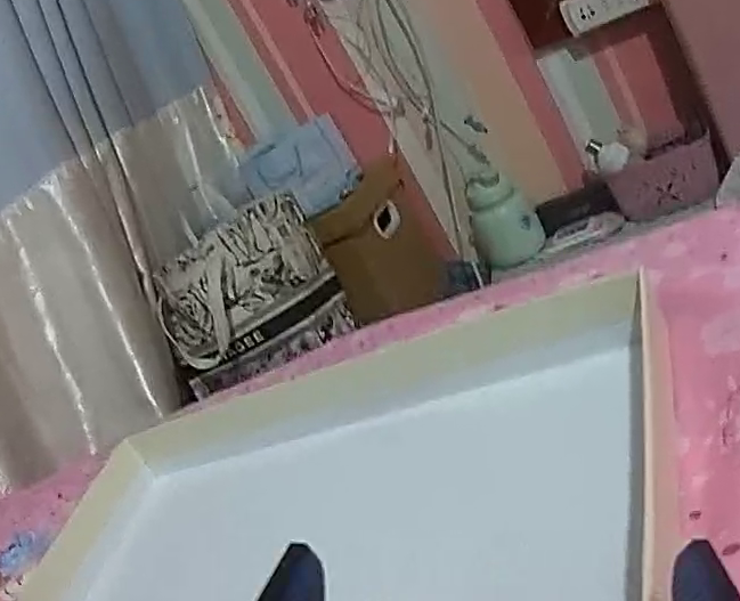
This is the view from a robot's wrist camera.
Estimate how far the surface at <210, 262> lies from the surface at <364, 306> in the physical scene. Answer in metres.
about 0.252m
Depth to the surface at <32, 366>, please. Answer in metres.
about 0.776m
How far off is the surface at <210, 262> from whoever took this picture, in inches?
about 37.0in
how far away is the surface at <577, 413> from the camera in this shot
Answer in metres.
about 0.263m
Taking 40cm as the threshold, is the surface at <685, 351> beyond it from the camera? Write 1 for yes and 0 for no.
0
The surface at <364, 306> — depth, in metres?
about 1.068m
